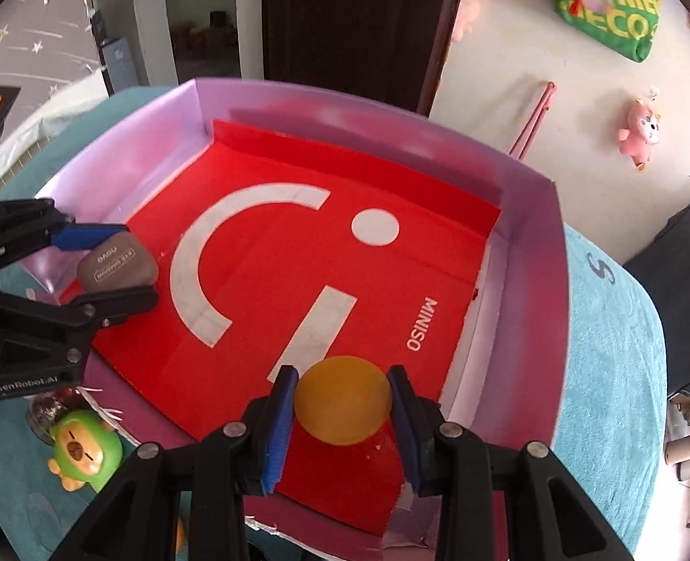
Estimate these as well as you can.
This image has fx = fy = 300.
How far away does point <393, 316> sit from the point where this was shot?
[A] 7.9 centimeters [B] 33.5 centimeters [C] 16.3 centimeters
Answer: [C]
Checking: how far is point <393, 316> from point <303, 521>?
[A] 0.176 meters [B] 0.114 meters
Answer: [B]
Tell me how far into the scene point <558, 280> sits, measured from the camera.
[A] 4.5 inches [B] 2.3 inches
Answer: [A]
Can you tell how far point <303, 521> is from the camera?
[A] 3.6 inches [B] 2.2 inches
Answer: [A]
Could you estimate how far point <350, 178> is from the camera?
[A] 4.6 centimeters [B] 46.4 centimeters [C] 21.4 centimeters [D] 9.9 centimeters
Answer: [C]
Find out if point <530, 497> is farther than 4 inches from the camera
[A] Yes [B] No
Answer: [B]
